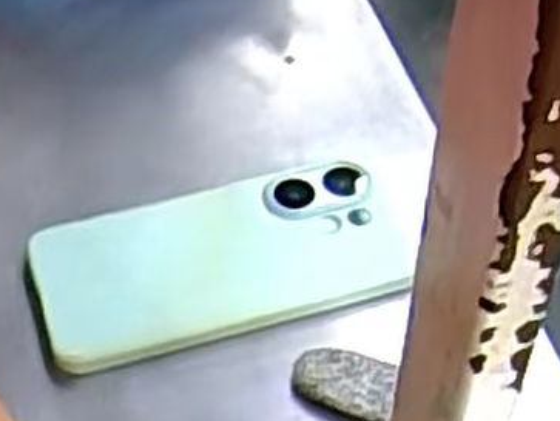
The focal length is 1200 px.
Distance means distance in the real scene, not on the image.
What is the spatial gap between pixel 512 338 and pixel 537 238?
0.041m

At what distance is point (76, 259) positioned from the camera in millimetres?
522

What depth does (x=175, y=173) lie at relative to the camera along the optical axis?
58.0 cm

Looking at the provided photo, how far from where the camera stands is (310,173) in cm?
55.2

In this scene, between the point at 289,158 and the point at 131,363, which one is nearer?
the point at 131,363

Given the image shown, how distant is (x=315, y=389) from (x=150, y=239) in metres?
0.106

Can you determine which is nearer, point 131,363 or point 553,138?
point 553,138

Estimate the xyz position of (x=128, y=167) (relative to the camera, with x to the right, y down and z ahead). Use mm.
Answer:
(-74, -21, 582)

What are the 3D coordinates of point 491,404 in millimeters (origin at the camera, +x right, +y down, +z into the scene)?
(58, 54, 334)

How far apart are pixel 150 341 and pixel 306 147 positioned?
129mm

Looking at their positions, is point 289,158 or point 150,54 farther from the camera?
point 150,54

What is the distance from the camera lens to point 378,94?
0.595 metres

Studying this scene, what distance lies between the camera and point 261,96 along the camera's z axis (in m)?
0.601

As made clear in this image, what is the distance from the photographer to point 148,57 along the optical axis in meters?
0.642

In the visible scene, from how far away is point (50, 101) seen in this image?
616 millimetres

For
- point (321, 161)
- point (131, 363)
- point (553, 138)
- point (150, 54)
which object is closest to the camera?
point (553, 138)

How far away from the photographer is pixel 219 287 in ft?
1.679

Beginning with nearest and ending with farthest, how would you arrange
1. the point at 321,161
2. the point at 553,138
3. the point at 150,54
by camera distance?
the point at 553,138 → the point at 321,161 → the point at 150,54

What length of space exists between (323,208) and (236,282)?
0.057 meters

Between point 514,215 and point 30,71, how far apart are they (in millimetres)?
412

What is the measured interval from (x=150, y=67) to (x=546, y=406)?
289 millimetres

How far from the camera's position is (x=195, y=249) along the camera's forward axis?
1.727 feet

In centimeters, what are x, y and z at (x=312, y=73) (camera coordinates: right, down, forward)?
(1.6, -7.0, 61.8)
